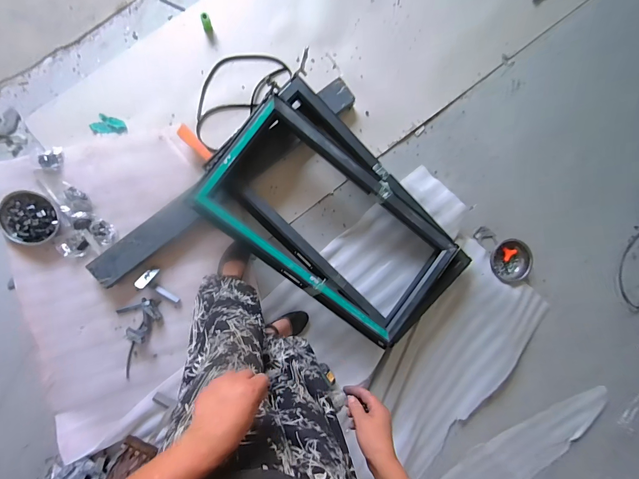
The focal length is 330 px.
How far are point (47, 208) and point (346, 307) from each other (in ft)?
3.519

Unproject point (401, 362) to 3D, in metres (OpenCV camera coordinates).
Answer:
(0.343, 0.513, 1.353)

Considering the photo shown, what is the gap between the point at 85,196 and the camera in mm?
1156

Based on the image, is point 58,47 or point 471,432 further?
point 471,432

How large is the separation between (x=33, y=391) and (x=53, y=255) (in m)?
0.504

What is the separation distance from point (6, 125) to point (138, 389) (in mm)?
1033

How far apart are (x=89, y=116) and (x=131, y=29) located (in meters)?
0.348

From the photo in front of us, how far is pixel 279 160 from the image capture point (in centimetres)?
128.4

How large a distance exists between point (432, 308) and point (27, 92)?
5.601 ft

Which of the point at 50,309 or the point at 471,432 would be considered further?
the point at 471,432

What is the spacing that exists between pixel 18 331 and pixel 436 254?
1.539 m

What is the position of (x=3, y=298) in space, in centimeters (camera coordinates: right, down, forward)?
(-110.1, 20.9, 113.4)

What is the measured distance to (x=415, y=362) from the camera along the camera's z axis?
55.85 inches

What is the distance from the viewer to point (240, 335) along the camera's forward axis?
75.0 cm

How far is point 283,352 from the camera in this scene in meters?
0.997

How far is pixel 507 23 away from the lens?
1.448m

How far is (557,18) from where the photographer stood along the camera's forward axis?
1.488 metres

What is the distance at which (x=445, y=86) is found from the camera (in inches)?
55.54

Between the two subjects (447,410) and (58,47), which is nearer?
(58,47)

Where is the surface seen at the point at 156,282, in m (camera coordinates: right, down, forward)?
(-0.612, 0.166, 1.229)

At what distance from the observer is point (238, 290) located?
3.661 ft
